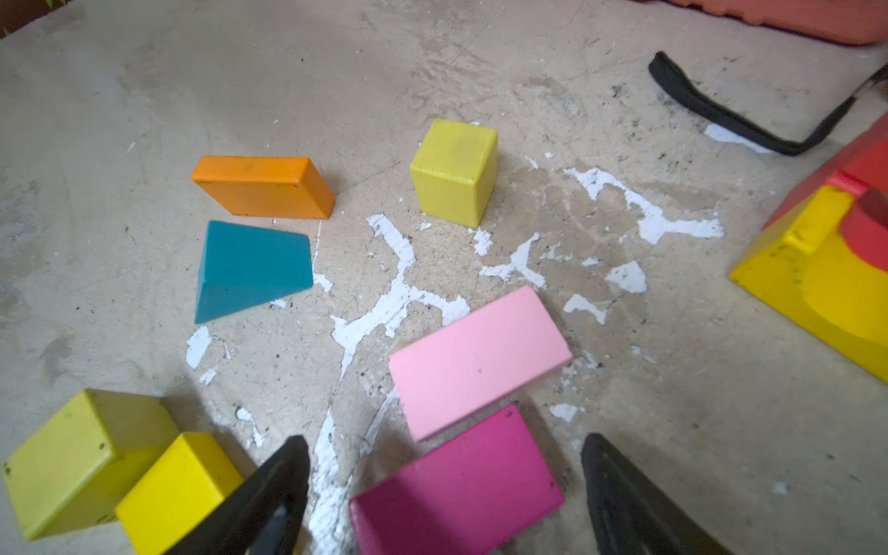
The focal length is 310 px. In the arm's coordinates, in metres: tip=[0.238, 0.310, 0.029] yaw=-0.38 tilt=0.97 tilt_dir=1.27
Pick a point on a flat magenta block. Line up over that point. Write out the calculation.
Flat magenta block: pixel (457, 484)
Going straight down, the gripper lands at: (442, 453)
Offset right in the image: about 0.004 m
Offset up in the image: about -0.008 m
Image right, in the arm's axes = (cos(yaw), sin(yaw)) = (cos(-0.38), sin(-0.38)) = (0.929, -0.371)
Image up, in the arm's axes = (-sin(yaw), cos(yaw)) = (0.371, 0.929)
Move = offset right * image right + offset up * image up = 0.004 * (0.929, -0.371) + (-0.008) * (0.371, 0.929) = (0.001, -0.009) m
Goal = tip + move = (0.238, 0.310) + (0.001, -0.009) = (0.239, 0.301) m
Length of the move = sqrt(0.001^2 + (-0.009)^2) = 0.009 m
Lined up already (within 0.02 m)? 0.009 < 0.02, so yes
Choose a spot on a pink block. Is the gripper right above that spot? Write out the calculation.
Pink block: pixel (475, 360)
Going straight down, the gripper lands at: (442, 453)
Offset right in the image: about 0.012 m
Offset up in the image: about 0.026 m
Image right, in the arm's axes = (cos(yaw), sin(yaw)) = (cos(-0.38), sin(-0.38)) = (0.929, -0.371)
Image up, in the arm's axes = (-sin(yaw), cos(yaw)) = (0.371, 0.929)
Move = offset right * image right + offset up * image up = 0.012 * (0.929, -0.371) + 0.026 * (0.371, 0.929) = (0.021, 0.020) m
Goal = tip + move = (0.238, 0.310) + (0.021, 0.020) = (0.259, 0.330) m
Length of the move = sqrt(0.021^2 + 0.020^2) = 0.029 m
Lined up (within 0.02 m)? 0.029 >= 0.02, so no
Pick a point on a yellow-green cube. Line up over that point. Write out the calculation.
Yellow-green cube: pixel (453, 170)
Going straight down, the gripper lands at: (442, 453)
Offset right in the image: about 0.008 m
Offset up in the image: about 0.094 m
Image right, in the arm's axes = (cos(yaw), sin(yaw)) = (cos(-0.38), sin(-0.38)) = (0.929, -0.371)
Image up, in the arm's axes = (-sin(yaw), cos(yaw)) = (0.371, 0.929)
Move = offset right * image right + offset up * image up = 0.008 * (0.929, -0.371) + 0.094 * (0.371, 0.929) = (0.042, 0.084) m
Goal = tip + move = (0.238, 0.310) + (0.042, 0.084) = (0.280, 0.394) m
Length of the move = sqrt(0.042^2 + 0.084^2) = 0.094 m
Lined up already (within 0.02 m)? 0.094 >= 0.02, so no
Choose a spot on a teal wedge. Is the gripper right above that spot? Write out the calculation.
Teal wedge: pixel (250, 264)
Going straight down, the gripper lands at: (442, 453)
Offset right in the image: about -0.082 m
Offset up in the image: about 0.067 m
Image right, in the arm's axes = (cos(yaw), sin(yaw)) = (cos(-0.38), sin(-0.38)) = (0.929, -0.371)
Image up, in the arm's axes = (-sin(yaw), cos(yaw)) = (0.371, 0.929)
Move = offset right * image right + offset up * image up = -0.082 * (0.929, -0.371) + 0.067 * (0.371, 0.929) = (-0.051, 0.093) m
Goal = tip + move = (0.238, 0.310) + (-0.051, 0.093) = (0.187, 0.403) m
Length of the move = sqrt((-0.051)^2 + 0.093^2) = 0.106 m
Lined up (within 0.02 m)? 0.106 >= 0.02, so no
